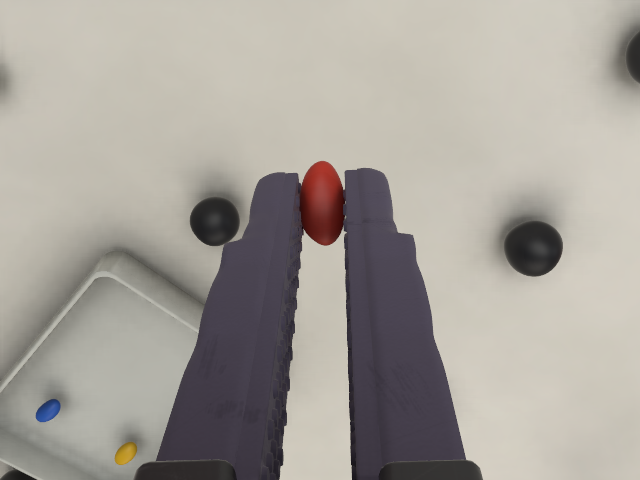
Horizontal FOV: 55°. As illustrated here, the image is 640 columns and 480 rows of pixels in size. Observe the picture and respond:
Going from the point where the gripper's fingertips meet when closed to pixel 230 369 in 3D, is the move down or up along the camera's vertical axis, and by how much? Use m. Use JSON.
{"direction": "down", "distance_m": 0.031}

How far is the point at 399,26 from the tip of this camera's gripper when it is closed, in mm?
165

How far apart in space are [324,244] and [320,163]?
2.1 centimetres

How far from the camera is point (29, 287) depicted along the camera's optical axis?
0.377m

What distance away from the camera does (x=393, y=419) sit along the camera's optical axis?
0.273ft

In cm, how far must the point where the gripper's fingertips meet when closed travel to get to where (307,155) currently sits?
16.8

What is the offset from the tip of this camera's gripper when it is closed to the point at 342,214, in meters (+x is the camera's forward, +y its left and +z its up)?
(-0.012, -0.005, -0.005)

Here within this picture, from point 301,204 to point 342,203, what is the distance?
0.034 ft

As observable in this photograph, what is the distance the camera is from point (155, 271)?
0.370 metres

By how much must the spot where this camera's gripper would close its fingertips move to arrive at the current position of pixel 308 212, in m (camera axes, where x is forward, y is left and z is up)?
(-0.013, 0.004, -0.004)

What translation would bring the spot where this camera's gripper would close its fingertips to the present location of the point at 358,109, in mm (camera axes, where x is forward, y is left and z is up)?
(151, -19, 57)

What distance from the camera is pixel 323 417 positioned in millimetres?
428

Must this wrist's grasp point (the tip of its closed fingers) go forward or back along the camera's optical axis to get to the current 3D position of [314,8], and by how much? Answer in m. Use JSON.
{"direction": "forward", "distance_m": 0.127}

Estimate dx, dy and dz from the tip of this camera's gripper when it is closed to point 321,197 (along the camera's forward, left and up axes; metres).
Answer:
(-0.015, 0.000, -0.001)

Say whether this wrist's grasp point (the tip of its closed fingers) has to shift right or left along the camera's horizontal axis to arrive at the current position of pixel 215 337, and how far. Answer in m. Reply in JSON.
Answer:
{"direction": "left", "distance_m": 0.018}

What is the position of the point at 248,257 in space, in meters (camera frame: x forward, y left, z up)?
(0.124, 0.015, -0.004)

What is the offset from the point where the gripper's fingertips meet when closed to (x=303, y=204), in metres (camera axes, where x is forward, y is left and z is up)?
(-0.013, 0.005, -0.002)

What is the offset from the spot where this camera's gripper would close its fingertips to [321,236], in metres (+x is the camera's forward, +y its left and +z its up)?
(-0.012, 0.000, -0.010)

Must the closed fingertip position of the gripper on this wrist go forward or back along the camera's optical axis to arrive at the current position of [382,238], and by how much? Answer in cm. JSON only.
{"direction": "back", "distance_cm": 4.1}
